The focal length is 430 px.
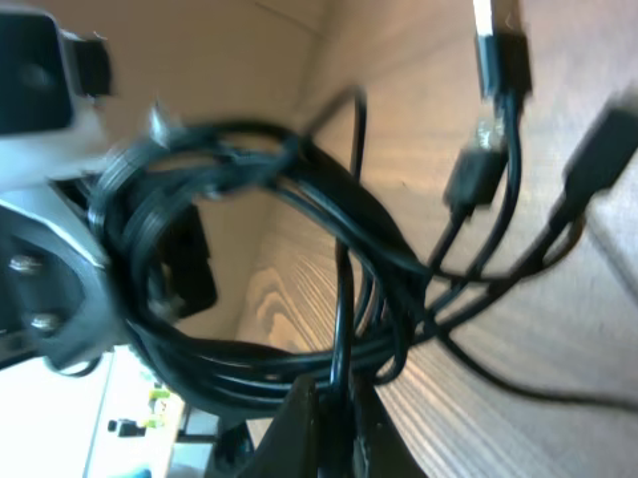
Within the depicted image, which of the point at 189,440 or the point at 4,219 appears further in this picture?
the point at 189,440

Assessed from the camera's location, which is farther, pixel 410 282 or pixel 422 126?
pixel 422 126

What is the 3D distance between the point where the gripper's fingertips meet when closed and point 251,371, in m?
0.04

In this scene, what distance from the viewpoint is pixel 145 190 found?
0.374ft

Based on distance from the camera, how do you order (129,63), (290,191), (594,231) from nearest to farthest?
1. (290,191)
2. (594,231)
3. (129,63)

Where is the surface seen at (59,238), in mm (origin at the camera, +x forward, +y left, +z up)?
(124, 73, 0)

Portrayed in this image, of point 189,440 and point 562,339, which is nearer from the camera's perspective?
point 562,339

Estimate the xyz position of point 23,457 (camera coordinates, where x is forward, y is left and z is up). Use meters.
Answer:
(2.211, 1.487, -1.101)

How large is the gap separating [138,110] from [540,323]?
2.341ft

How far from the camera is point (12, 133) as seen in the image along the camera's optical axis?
157 millimetres

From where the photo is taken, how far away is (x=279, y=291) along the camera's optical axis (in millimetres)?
681

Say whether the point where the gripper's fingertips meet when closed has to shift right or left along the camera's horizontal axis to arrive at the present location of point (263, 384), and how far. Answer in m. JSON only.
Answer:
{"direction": "left", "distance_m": 0.019}

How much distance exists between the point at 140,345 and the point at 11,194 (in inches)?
2.97

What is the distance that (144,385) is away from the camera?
2248 mm

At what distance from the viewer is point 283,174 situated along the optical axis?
103mm

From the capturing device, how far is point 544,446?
22.2 centimetres

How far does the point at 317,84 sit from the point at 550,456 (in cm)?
65.7

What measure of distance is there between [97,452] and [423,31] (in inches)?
101.62

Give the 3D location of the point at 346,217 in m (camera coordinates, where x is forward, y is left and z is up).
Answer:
(0.104, -0.007, 0.005)

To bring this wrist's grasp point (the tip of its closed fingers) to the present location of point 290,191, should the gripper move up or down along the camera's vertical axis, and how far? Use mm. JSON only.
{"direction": "up", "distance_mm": 46}

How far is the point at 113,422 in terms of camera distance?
2.24 m

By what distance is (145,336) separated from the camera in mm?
117

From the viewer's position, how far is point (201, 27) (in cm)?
74.8

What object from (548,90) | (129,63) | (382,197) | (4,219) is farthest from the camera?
(129,63)

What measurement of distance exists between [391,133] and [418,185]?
0.304ft

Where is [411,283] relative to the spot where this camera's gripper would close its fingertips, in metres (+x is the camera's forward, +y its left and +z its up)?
(0.014, -0.020, 0.023)

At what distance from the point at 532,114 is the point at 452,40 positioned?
0.478 ft
